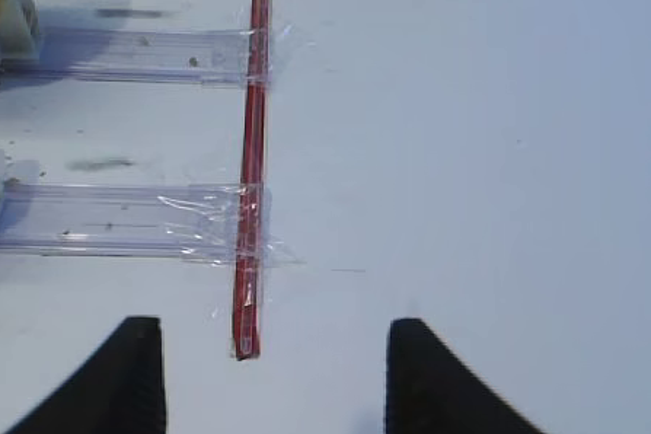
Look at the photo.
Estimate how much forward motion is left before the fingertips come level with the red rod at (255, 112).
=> It's 0.265 m.
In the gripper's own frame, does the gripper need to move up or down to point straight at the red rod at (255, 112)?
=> Move down.
